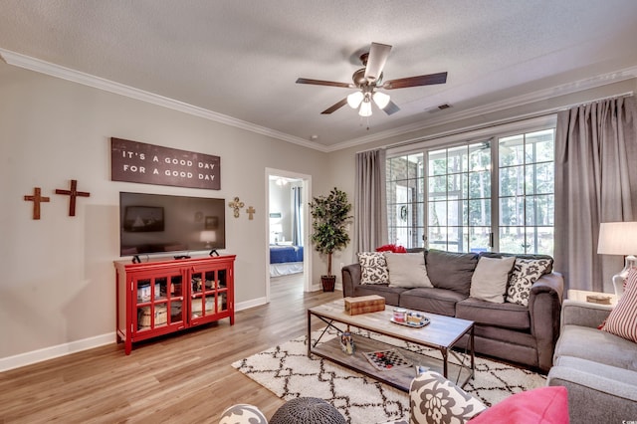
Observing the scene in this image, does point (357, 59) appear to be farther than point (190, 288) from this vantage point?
No

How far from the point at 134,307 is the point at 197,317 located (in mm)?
684

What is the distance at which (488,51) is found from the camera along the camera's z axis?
2.62m

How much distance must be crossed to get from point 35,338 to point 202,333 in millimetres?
1454

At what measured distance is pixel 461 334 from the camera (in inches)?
80.7

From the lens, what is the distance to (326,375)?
93.3 inches

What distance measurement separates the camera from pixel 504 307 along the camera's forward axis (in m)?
2.62

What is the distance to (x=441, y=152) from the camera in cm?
441

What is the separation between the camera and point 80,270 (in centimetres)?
292

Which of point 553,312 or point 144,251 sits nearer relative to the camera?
point 553,312

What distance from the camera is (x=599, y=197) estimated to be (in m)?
3.01

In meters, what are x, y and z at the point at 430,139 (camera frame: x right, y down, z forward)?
(1.71, -1.10, 4.45)

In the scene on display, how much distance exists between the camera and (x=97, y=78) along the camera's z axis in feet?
9.87

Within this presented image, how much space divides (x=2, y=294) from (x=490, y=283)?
4.49m

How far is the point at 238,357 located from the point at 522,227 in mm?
3631

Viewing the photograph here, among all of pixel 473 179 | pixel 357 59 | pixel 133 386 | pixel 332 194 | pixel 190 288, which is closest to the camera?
pixel 133 386

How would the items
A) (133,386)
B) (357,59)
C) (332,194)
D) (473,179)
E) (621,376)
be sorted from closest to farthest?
1. (621,376)
2. (133,386)
3. (357,59)
4. (473,179)
5. (332,194)

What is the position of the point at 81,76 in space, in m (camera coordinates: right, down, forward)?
(-2.39, -1.37, 2.93)

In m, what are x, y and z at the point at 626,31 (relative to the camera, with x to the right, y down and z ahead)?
(2.47, -1.45, 2.33)

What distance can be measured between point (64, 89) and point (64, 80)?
0.28 ft

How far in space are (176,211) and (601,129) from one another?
4683 millimetres

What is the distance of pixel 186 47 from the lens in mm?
2520

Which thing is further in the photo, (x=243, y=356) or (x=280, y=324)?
(x=280, y=324)
